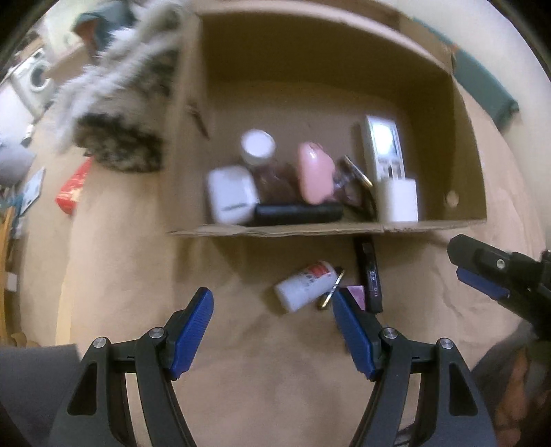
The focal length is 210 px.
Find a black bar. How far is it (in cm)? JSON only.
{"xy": [298, 213], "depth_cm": 18.1}
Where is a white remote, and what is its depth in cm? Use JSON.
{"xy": [384, 151], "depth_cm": 19.9}
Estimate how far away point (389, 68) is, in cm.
15.8
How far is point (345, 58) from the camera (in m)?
0.158
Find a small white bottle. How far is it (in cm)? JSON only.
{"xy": [305, 285], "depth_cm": 16.1}
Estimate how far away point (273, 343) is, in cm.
16.2
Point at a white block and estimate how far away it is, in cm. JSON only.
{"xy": [398, 199], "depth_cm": 17.3}
